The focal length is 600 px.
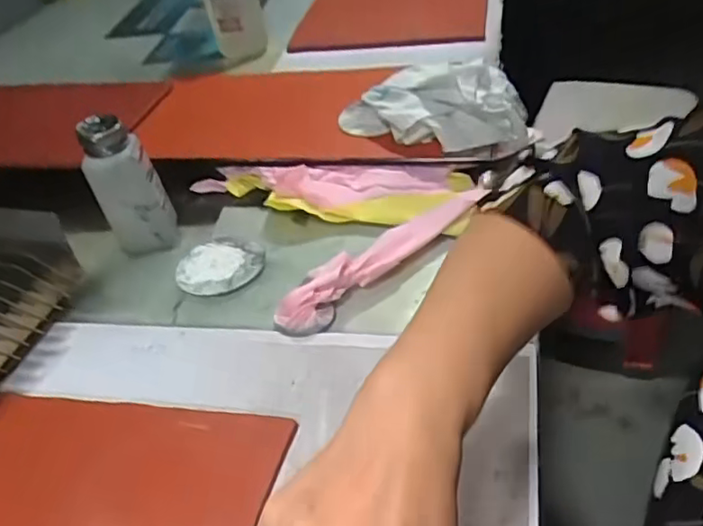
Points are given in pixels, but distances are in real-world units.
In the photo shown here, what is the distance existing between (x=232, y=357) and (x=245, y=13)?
1.881 feet

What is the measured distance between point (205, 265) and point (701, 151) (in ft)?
1.498

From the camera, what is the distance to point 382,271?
541mm

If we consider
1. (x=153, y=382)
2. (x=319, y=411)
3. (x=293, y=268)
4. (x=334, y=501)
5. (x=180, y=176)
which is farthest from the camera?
(x=180, y=176)

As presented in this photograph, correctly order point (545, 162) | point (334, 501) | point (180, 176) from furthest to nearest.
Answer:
1. point (180, 176)
2. point (545, 162)
3. point (334, 501)

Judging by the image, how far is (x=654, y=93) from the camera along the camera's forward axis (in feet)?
4.323

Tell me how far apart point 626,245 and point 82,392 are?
424mm

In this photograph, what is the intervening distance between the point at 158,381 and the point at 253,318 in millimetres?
95

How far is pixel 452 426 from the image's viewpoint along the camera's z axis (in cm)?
25.3

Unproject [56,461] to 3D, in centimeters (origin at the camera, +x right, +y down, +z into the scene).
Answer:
(-21.0, 14.3, 43.7)

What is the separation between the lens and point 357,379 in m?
0.463

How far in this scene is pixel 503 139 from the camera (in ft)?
2.133

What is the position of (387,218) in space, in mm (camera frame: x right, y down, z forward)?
(37, -43, 606)

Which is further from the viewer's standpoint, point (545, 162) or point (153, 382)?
point (153, 382)

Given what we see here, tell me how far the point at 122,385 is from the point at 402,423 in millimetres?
323

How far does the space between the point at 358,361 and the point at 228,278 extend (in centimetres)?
17.5

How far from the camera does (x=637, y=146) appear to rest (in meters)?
0.297

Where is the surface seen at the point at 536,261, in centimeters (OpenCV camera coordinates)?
(9.6, -0.1, 30.6)

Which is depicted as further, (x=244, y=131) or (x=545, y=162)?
(x=244, y=131)

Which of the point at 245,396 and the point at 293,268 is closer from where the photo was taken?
the point at 245,396

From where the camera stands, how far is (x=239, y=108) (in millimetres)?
941

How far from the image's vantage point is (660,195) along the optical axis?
10.45 inches

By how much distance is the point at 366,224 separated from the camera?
2.040 ft
